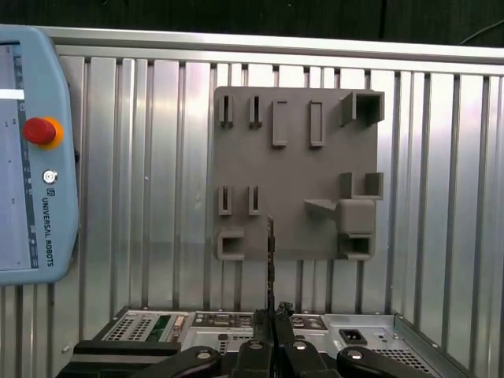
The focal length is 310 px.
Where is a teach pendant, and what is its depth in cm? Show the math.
Position in the image: (31, 157)
Endpoints: (39, 29), (39, 283)
Apparent size = 283 - 29 = 254 px
Actual size ≈ 29.0 cm
Depth = focal length · actual size / apparent size = 310 · 29.0 / 254 = 35.4 cm
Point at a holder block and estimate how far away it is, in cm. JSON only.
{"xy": [299, 165], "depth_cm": 39.2}
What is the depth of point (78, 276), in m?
0.395
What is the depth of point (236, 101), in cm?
38.9
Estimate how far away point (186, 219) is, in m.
0.397
